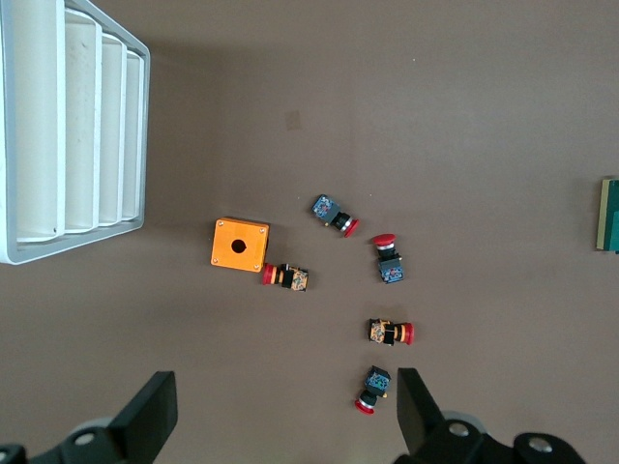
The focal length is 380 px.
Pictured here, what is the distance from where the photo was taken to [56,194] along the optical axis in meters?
0.408

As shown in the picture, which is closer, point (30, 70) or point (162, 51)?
point (30, 70)

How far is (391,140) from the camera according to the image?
61.2 centimetres

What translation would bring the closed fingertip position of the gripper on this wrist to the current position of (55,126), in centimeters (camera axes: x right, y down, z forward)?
(-26.3, -17.9, 23.0)

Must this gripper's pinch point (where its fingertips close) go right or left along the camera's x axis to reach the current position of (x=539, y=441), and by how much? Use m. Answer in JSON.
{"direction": "right", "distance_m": 0.069}

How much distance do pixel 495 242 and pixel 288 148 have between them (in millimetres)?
387

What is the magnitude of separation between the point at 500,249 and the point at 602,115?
0.270 meters

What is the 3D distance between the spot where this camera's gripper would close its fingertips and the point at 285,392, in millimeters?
564

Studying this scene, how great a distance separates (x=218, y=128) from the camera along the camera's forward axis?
0.605 m

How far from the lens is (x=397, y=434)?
0.698m

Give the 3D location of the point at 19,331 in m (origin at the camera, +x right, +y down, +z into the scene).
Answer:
(-0.517, 0.168, 0.656)

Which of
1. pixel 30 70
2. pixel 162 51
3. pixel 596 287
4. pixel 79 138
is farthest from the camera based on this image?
pixel 596 287

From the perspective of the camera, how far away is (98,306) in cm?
65.1

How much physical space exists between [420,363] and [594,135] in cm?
48.5

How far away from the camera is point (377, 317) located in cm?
66.0

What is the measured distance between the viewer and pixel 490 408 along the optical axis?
69.2cm

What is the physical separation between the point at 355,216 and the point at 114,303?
444 millimetres

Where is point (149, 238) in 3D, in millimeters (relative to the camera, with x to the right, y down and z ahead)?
(-276, 4, 633)

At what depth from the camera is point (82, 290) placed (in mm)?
645

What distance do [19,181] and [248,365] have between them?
0.450m

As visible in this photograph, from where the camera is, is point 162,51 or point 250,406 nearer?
point 162,51

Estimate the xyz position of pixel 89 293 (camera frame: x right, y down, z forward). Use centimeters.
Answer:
(-38.8, 10.0, 64.7)

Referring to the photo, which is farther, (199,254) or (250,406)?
(250,406)

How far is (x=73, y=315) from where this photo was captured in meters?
0.653

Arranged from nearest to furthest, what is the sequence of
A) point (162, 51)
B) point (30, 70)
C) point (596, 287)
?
point (30, 70) → point (162, 51) → point (596, 287)

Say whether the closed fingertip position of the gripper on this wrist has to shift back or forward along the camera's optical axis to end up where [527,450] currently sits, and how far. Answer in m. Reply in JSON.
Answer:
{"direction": "back", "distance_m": 0.070}

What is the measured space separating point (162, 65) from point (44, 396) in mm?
622
